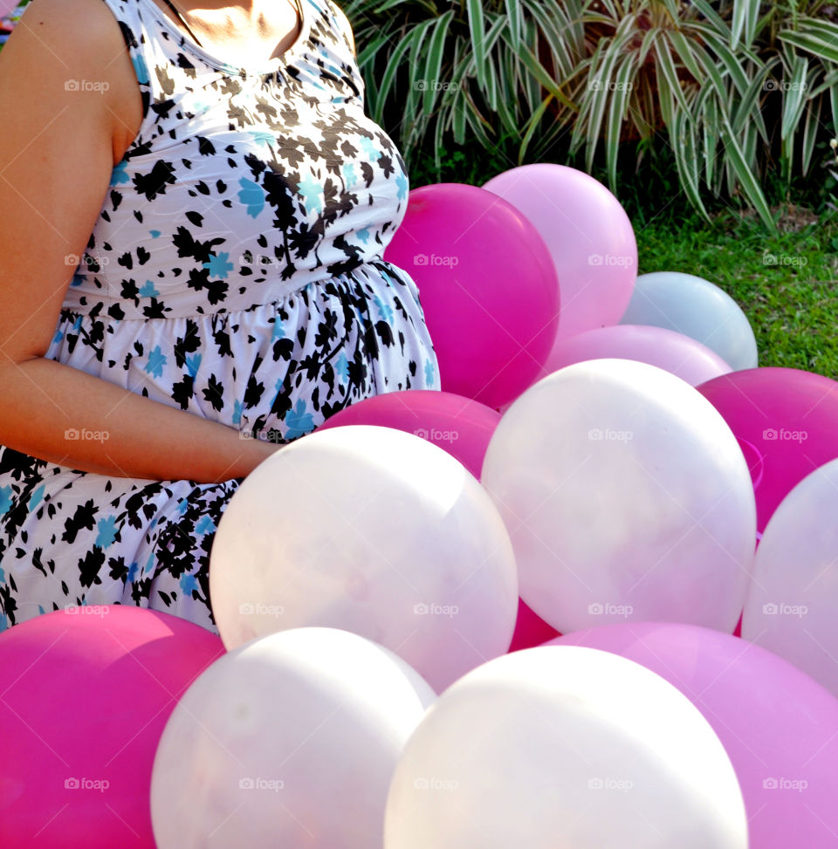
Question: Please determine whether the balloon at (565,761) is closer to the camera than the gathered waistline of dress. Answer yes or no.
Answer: yes

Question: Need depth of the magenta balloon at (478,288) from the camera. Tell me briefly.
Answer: Somewhere near 1.72 metres.

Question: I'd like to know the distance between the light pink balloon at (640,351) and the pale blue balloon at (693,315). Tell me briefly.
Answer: My estimate is 0.27 metres.

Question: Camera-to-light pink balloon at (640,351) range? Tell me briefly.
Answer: The depth is 1.74 metres.

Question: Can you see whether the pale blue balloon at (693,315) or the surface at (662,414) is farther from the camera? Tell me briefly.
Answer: The pale blue balloon at (693,315) is the farther one.

